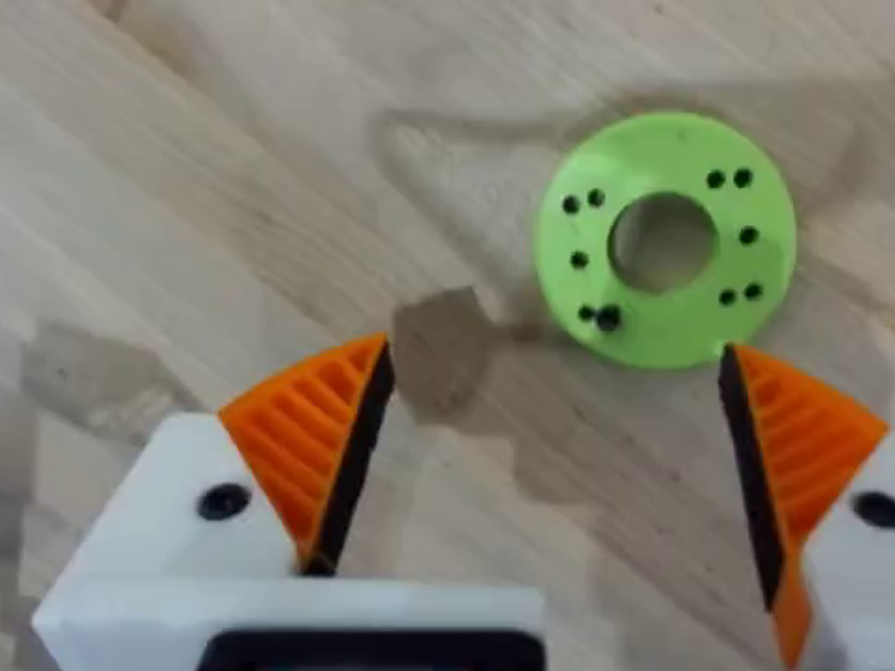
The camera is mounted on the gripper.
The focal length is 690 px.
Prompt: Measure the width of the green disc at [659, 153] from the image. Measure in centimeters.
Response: 8.7 cm.

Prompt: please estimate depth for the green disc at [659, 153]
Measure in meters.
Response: 0.229 m.

